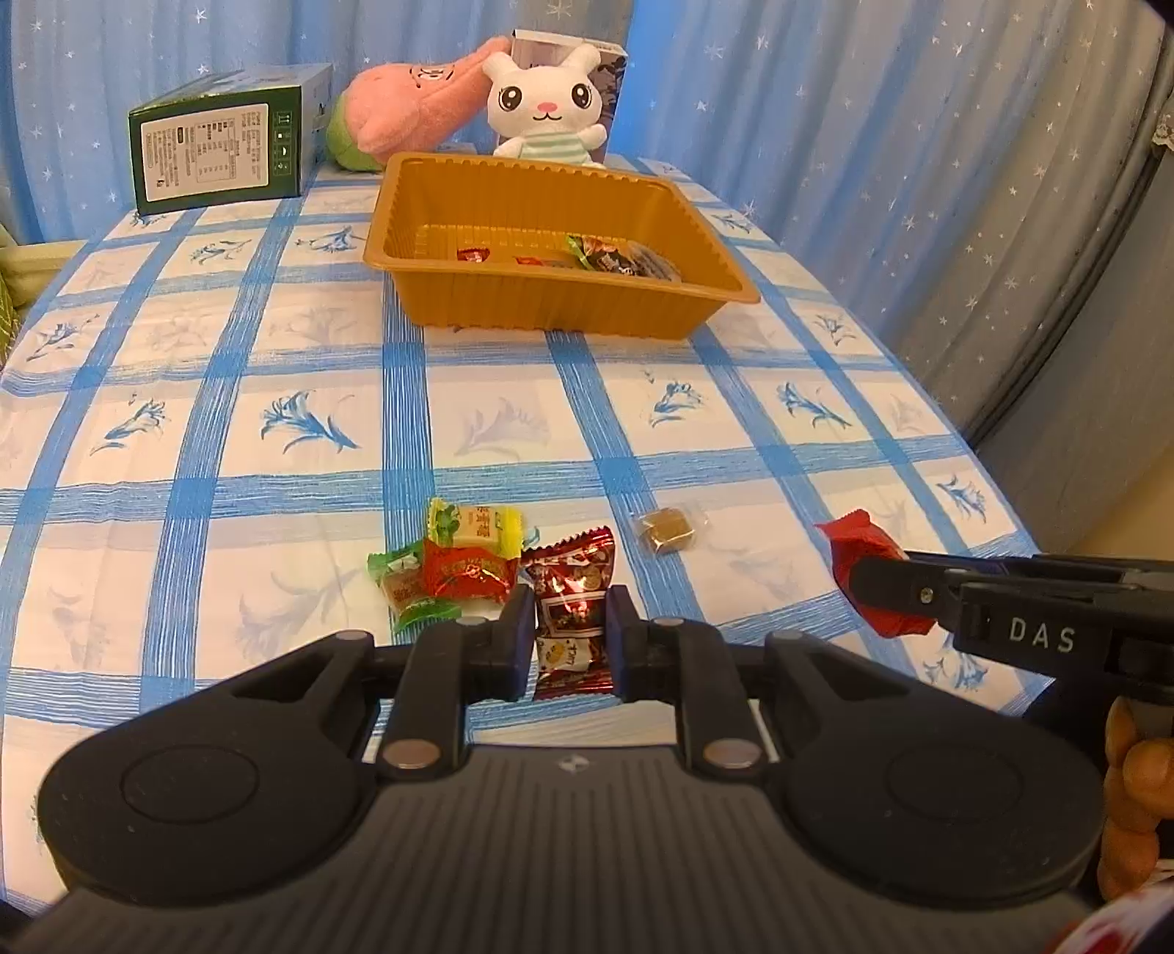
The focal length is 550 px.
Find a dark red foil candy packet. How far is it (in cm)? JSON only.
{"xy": [569, 571], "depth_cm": 15.8}
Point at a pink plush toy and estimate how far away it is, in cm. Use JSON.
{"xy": [397, 107], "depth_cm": 49.2}
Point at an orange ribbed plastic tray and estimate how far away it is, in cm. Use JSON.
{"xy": [438, 207], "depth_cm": 45.5}
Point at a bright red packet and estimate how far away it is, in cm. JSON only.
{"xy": [853, 534], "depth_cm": 19.2}
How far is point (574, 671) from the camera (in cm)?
14.5
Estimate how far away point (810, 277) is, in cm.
57.7
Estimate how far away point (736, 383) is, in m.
0.40
